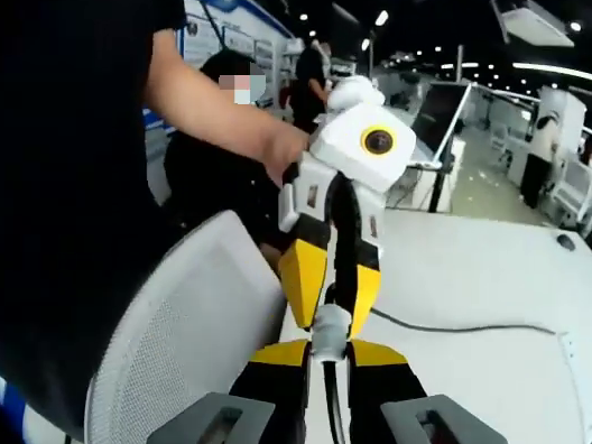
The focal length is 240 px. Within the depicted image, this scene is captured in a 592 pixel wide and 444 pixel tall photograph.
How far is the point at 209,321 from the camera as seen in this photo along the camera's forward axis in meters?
0.284

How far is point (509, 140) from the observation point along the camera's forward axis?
106.54 inches

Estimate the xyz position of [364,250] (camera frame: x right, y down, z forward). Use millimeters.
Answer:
(46, 19, 153)

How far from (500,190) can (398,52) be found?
3345mm

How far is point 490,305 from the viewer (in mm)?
325

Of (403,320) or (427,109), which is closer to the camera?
(403,320)

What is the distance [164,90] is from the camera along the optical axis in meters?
0.250

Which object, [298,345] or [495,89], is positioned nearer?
[298,345]

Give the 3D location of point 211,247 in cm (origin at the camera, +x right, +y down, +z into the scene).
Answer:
(-11.9, 3.5, 31.7)

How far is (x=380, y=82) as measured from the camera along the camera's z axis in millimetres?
4058

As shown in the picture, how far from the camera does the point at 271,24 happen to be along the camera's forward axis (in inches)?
96.70

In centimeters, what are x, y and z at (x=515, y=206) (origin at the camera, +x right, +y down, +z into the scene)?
(280.8, -21.4, 208.2)

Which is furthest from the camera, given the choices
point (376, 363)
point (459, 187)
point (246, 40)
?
point (459, 187)

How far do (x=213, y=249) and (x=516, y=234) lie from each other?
32.34 inches

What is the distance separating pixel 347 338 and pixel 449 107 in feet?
2.142

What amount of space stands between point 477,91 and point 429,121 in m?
5.003

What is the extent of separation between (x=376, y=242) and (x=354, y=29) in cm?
147.2

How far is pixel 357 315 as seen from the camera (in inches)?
4.95

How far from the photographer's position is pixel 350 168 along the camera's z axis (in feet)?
0.607

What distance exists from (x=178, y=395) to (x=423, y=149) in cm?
78.4

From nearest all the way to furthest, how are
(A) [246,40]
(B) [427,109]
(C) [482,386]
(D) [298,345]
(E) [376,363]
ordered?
(E) [376,363], (D) [298,345], (C) [482,386], (B) [427,109], (A) [246,40]

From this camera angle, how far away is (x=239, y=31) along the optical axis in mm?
1874
